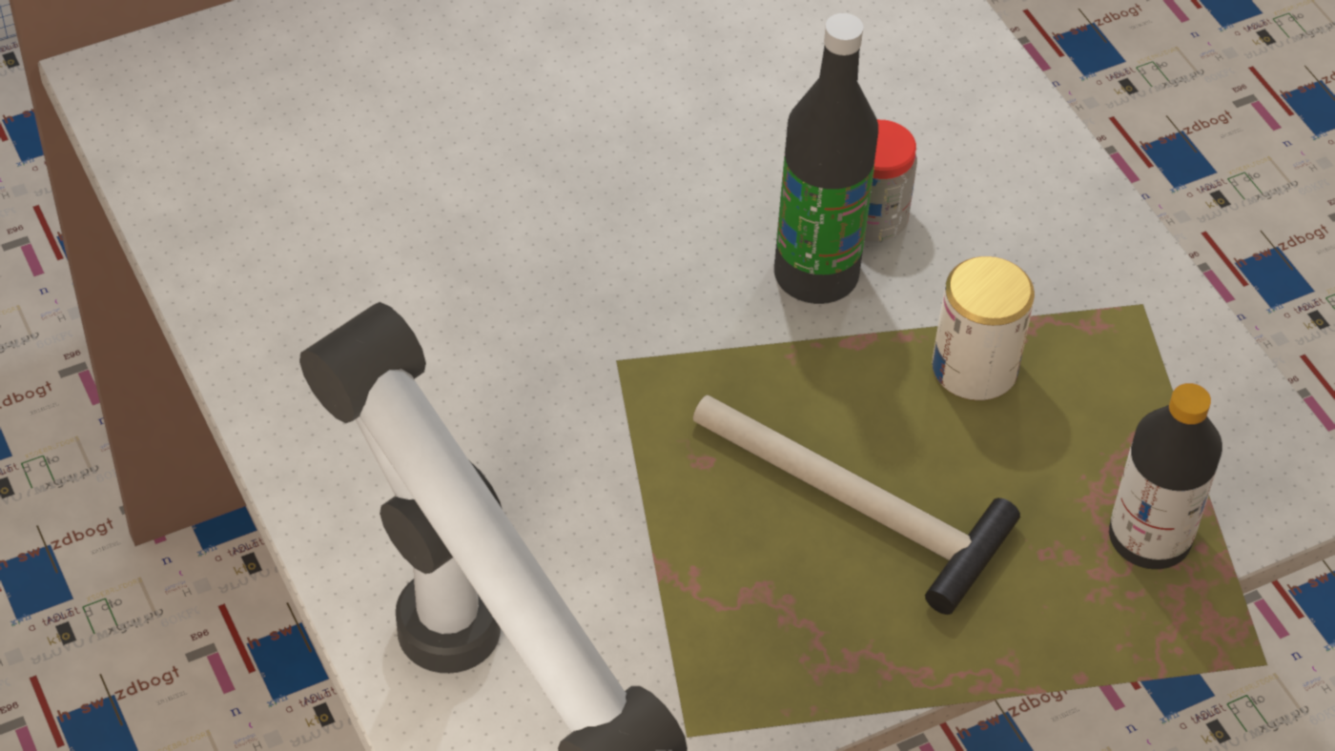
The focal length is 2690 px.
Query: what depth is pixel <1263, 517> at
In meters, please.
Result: 2.22
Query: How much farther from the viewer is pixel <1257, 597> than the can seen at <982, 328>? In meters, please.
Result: 0.92
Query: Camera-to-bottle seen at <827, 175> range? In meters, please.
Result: 2.22
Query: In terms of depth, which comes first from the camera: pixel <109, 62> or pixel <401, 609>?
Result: pixel <401, 609>
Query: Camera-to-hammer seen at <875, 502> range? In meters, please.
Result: 2.19
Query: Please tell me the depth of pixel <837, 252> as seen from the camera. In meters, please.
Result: 2.30
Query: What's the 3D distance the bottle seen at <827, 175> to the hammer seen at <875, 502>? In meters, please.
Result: 0.27
